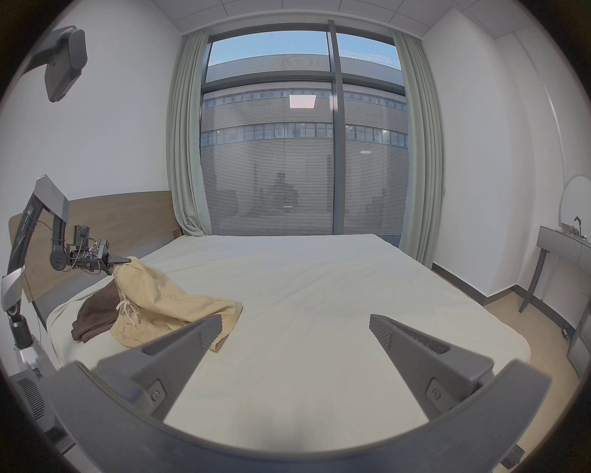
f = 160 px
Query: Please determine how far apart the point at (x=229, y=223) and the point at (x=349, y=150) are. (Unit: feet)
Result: 4.5 feet
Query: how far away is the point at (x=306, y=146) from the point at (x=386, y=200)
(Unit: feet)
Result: 3.1 feet
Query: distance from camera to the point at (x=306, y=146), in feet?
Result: 4.7 feet
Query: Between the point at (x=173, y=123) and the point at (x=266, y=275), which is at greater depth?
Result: the point at (x=173, y=123)
